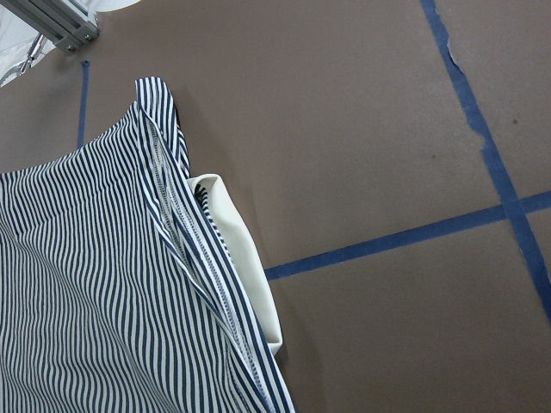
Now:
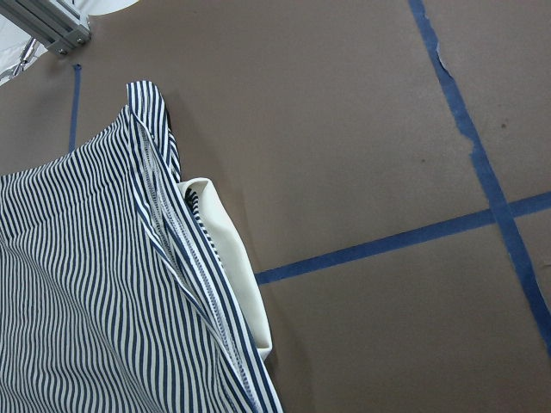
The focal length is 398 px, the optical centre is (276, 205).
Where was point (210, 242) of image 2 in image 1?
[220, 237]
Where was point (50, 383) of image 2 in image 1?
[61, 377]
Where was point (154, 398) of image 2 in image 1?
[164, 391]
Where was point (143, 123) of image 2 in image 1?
[152, 119]
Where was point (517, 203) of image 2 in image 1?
[529, 199]
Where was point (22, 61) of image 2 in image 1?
[30, 58]
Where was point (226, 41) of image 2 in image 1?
[235, 37]
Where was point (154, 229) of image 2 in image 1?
[164, 224]
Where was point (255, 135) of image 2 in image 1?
[264, 131]
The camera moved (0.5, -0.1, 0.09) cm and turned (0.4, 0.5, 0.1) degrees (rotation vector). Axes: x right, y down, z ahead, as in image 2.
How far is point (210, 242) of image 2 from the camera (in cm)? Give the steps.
Same point in image 1: (220, 237)
Lens distortion: small
Corrected for the turn = (220, 237) rotated by (-0.4, -0.5, -0.1) degrees = (216, 240)
Parallax in x = 216 - 210 = 6 px, too small to triangulate
Depth ≈ 32.9 cm
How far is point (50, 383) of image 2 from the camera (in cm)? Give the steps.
Same point in image 1: (61, 377)
Lens distortion: small
Corrected for the turn = (61, 377) rotated by (-0.4, -0.5, -0.1) degrees = (56, 382)
Parallax in x = 56 - 50 = 6 px, too small to triangulate
Depth ≈ 36.1 cm
